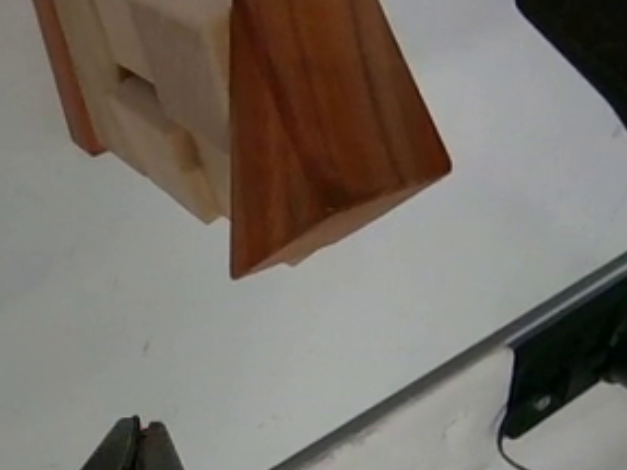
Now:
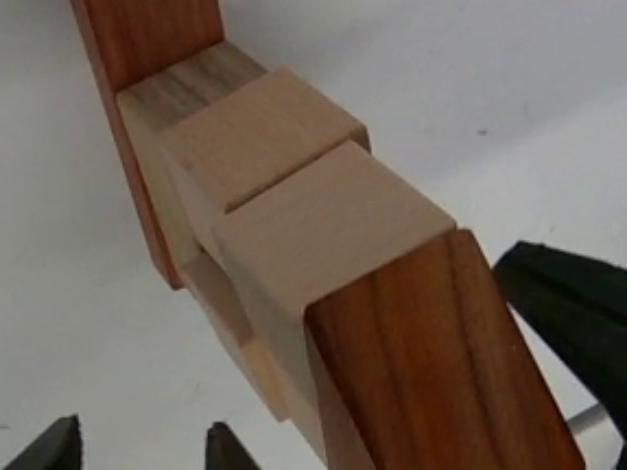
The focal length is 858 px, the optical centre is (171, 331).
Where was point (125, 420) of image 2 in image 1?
[48, 313]
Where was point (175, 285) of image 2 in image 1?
[95, 151]
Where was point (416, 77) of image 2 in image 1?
out of view
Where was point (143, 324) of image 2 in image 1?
[63, 207]
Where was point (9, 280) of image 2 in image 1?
out of view
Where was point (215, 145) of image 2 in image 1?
out of view
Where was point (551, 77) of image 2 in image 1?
out of view
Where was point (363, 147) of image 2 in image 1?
out of view
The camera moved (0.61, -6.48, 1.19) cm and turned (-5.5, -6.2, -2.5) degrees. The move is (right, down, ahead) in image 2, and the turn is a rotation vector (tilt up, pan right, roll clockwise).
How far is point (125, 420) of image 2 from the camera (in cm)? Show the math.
In image 1: (48, 313)
Lens distortion: small
With the camera's turn undone = (48, 313) rotated by (5.5, 6.2, 2.5) degrees = (144, 227)
Shift in y = 227 − 420 = -193 px
Pixels from centre = 227 − 331 = -104 px
Depth = (focal length × move down − pixels from centre × move ahead) ÷ shift = (858 × (-6.48) − (-104) × 1.19) ÷ (-193) = (-5559.84 − (-123.76)) ÷ (-193) = -5436.08 ÷ (-193) = 28.2 cm
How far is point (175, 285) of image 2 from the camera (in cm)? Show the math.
In image 1: (95, 151)
Lens distortion: small
With the camera's turn undone = (95, 151) rotated by (5.5, 6.2, 2.5) degrees = (197, 62)
Shift in y = 62 − 285 = -223 px
Pixels from centre = 62 − 331 = -269 px
Depth = (focal length × move down − pixels from centre × move ahead) ÷ shift = (858 × (-6.48) − (-269) × 1.19) ÷ (-223) = (-5559.84 − (-320.11)) ÷ (-223) = -5239.73 ÷ (-223) = 23.5 cm
